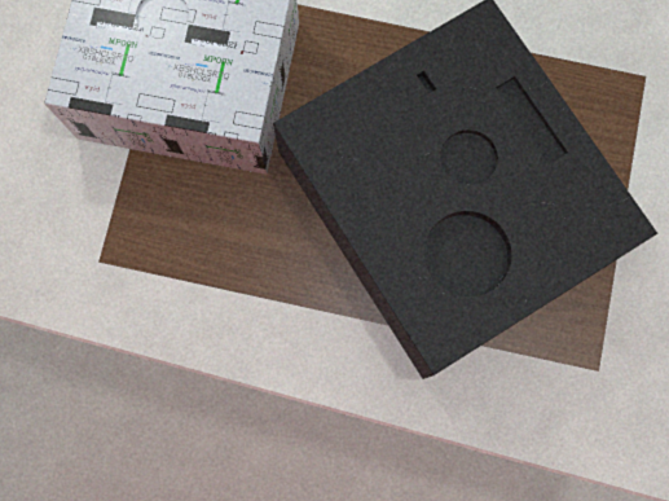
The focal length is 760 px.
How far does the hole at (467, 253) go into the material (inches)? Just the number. 0.4
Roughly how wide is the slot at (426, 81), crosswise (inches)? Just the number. 0.2
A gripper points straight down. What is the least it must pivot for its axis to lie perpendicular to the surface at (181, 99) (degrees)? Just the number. 0
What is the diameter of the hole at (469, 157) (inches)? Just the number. 1.3
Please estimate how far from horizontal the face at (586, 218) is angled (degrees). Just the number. 0
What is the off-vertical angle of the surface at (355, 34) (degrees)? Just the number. 90
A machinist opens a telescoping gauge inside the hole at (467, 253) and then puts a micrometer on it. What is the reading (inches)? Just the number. 2.0
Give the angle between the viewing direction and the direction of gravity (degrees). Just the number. 12
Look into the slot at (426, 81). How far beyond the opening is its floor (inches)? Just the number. 0.3
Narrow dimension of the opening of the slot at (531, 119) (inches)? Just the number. 0.5
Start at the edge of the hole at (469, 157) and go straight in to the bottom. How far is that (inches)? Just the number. 0.2
